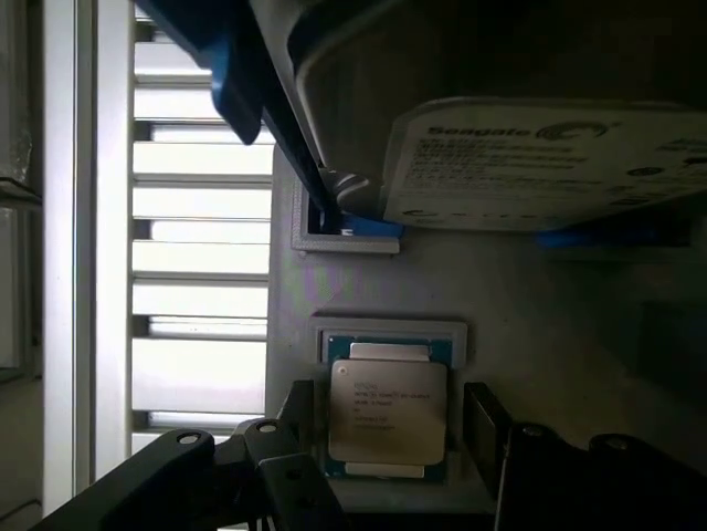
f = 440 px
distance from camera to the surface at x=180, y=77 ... 6.9 in
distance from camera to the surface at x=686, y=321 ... 5.6 in
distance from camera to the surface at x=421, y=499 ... 6.7 in
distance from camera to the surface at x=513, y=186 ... 3.4 in
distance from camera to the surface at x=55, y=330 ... 7.0 in
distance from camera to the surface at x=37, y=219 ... 38.8 in
